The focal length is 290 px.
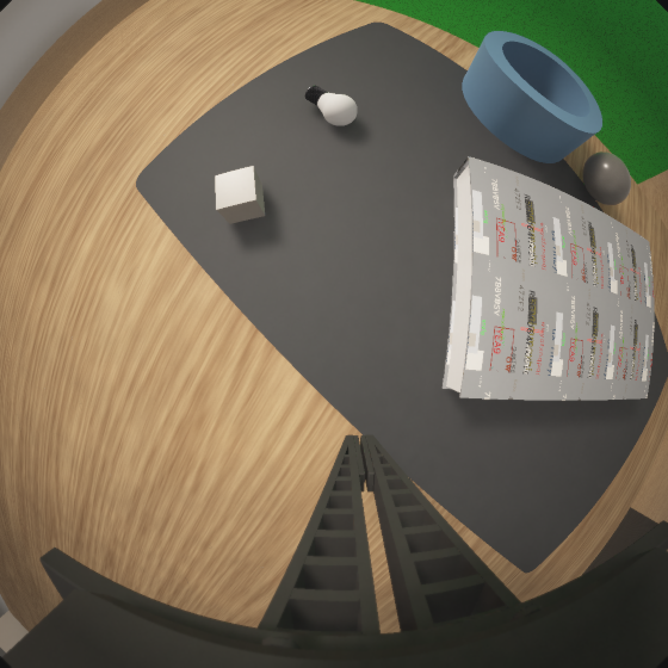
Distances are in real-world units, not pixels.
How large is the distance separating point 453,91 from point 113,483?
0.39 meters

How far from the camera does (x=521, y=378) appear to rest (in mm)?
123

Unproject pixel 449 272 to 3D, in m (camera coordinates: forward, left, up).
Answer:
(0.147, -0.063, 0.034)

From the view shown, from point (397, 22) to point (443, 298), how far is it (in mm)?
271

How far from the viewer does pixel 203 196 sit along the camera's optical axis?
0.15m

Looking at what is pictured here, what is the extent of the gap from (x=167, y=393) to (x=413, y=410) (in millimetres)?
142

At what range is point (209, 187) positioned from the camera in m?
0.15

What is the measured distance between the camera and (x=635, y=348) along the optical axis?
12.3 cm

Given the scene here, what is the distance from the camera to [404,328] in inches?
5.79

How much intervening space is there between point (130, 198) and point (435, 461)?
0.26 metres

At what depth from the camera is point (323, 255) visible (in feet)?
0.48

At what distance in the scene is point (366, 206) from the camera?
0.15 meters

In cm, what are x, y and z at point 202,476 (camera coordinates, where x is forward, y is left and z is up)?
(15.0, 8.1, -8.8)

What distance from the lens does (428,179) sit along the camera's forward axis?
0.15 meters

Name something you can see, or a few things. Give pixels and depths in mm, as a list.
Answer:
- cube [240, 195]: 126 mm
- bulb [333, 105]: 128 mm
- ball [606, 178]: 116 mm
- book [544, 295]: 123 mm
